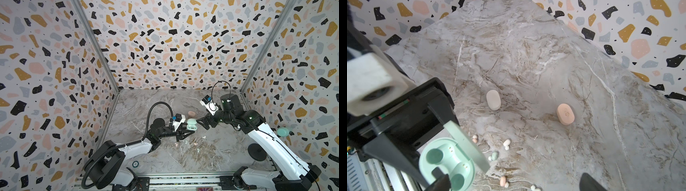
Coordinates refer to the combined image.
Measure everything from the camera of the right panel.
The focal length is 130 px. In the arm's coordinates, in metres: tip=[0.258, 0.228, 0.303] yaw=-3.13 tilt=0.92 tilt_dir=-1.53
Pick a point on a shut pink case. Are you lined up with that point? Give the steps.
Shut pink case: pixel (565, 113)
Going straight down, the gripper lands at: (517, 175)
Offset right in the picture: about 0.141 m
Offset up in the picture: about 0.149 m
Picture right, in the arm's axes = (cos(yaw), sin(yaw)) = (cos(-3.13), sin(-3.13)) = (-1.000, -0.012)
Picture up, in the arm's axes = (-sin(yaw), cos(yaw)) = (0.012, -1.000)
Move = offset right * picture right + offset up * picture up = 0.141 * (-1.000, -0.012) + 0.149 * (0.012, -1.000) = (-0.139, -0.151) m
Goal = tip + move = (0.258, 0.228) + (-0.139, -0.151) = (0.119, 0.077) m
Length of the move = sqrt((-0.139)^2 + (-0.151)^2) = 0.205 m
Lined up (within 0.02 m)? 0.205 >= 0.02, so no
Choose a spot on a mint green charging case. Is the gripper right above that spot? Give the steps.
Mint green charging case: pixel (446, 166)
Going straight down, the gripper lands at: (517, 175)
Offset right in the picture: about -0.067 m
Offset up in the picture: about 0.011 m
Picture right, in the arm's axes = (cos(yaw), sin(yaw)) = (cos(-3.13), sin(-3.13)) = (-1.000, -0.012)
Picture up, in the arm's axes = (-sin(yaw), cos(yaw)) = (0.012, -1.000)
Move = offset right * picture right + offset up * picture up = -0.067 * (-1.000, -0.012) + 0.011 * (0.012, -1.000) = (0.067, -0.010) m
Goal = tip + move = (0.258, 0.228) + (0.067, -0.010) = (0.325, 0.218) m
Length of the move = sqrt(0.067^2 + (-0.010)^2) = 0.068 m
Lined up (within 0.02 m)? 0.068 >= 0.02, so no
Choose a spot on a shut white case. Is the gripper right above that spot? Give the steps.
Shut white case: pixel (493, 99)
Going straight down, the gripper lands at: (517, 175)
Offset right in the picture: about -0.071 m
Offset up in the picture: about 0.195 m
Picture right, in the arm's axes = (cos(yaw), sin(yaw)) = (cos(-3.13), sin(-3.13)) = (-1.000, -0.012)
Picture up, in the arm's axes = (-sin(yaw), cos(yaw)) = (0.012, -1.000)
Move = offset right * picture right + offset up * picture up = -0.071 * (-1.000, -0.012) + 0.195 * (0.012, -1.000) = (0.073, -0.194) m
Goal = tip + move = (0.258, 0.228) + (0.073, -0.194) = (0.331, 0.034) m
Length of the move = sqrt(0.073^2 + (-0.194)^2) = 0.207 m
Lined up (within 0.02 m)? 0.207 >= 0.02, so no
